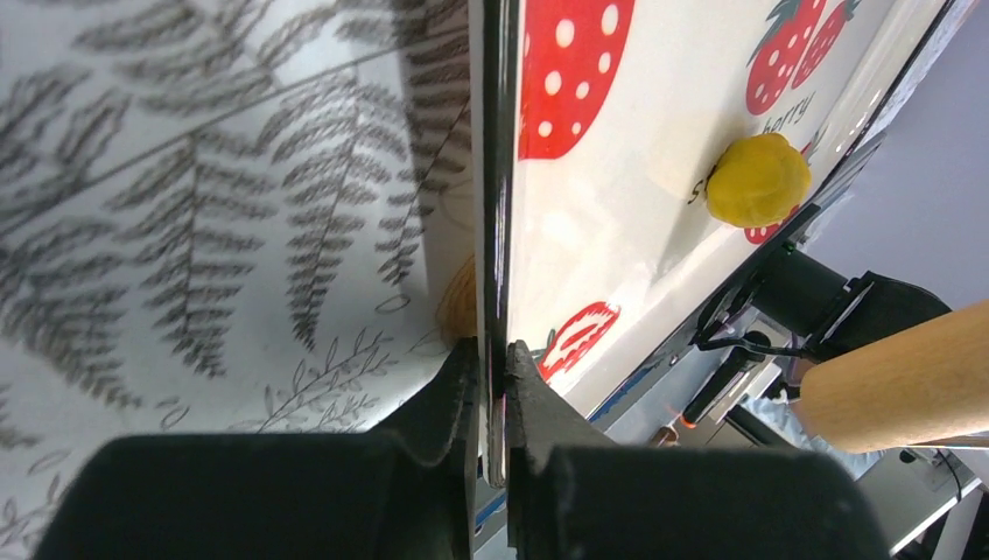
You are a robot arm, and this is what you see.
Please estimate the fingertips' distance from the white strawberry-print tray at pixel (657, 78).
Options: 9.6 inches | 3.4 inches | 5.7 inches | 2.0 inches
3.4 inches
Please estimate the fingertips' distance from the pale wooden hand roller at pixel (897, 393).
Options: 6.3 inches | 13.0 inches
6.3 inches
